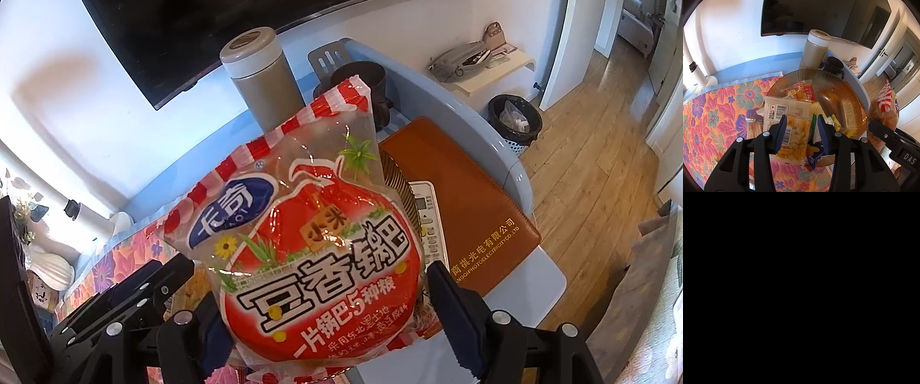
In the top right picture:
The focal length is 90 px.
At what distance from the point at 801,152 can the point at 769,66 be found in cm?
36.6

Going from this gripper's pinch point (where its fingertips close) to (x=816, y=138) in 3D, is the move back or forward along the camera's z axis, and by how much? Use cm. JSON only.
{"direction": "forward", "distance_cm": 5.3}

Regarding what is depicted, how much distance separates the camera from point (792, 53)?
1.538 feet

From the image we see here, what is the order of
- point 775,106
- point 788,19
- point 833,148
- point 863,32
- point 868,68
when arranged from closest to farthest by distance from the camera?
point 833,148
point 775,106
point 788,19
point 863,32
point 868,68

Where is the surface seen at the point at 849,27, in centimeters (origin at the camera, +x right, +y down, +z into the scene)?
(24.9, -34.7, 32.7)

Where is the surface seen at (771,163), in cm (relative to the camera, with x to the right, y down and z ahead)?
(-8.1, 18.6, 18.4)

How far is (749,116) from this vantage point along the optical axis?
241 mm

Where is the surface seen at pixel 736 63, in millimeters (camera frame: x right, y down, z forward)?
(-309, -150, 333)

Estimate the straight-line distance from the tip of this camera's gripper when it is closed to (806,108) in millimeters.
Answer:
62

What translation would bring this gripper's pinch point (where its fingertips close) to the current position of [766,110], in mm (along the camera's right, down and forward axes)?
(-67, -4, 37)

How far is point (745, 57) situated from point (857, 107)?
492 mm

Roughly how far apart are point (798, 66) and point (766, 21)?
0.255 m

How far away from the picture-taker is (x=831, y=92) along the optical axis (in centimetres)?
31.5

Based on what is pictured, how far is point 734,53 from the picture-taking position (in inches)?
11.40

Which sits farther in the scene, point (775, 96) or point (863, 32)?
point (863, 32)

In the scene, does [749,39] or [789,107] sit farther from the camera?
[749,39]

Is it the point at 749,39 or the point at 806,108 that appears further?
the point at 749,39

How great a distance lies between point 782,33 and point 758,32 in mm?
129

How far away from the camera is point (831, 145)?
6.6cm

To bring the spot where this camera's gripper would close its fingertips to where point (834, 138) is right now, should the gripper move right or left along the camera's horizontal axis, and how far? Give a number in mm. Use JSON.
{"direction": "right", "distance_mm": 30}

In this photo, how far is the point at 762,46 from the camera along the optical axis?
34.9cm

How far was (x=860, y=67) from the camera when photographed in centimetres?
124.5

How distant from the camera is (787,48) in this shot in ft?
1.418

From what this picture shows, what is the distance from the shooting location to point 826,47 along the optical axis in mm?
235

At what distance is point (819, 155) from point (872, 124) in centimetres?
12.1

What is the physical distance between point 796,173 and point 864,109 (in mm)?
360

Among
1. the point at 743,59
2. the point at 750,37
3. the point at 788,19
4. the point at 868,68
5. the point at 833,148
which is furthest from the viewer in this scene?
the point at 868,68
